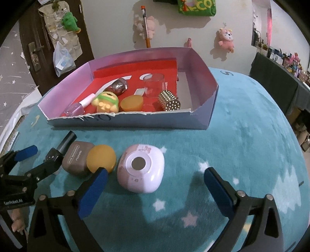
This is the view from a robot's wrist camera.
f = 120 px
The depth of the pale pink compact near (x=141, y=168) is 10.5cm.
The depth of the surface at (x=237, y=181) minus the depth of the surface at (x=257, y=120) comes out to -5.1cm.
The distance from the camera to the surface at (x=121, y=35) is 85.6cm.
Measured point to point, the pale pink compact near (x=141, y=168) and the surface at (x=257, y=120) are 21.0cm apart.
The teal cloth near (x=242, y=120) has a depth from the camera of 15.7cm.
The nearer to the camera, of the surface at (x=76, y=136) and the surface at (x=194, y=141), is the surface at (x=194, y=141).
